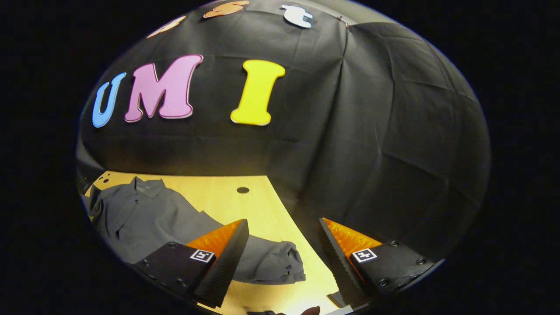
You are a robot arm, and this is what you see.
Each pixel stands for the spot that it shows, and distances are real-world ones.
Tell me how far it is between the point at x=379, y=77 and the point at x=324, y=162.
509 mm
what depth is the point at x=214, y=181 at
555 mm
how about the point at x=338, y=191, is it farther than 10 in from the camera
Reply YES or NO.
YES
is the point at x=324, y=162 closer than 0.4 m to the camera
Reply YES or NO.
NO
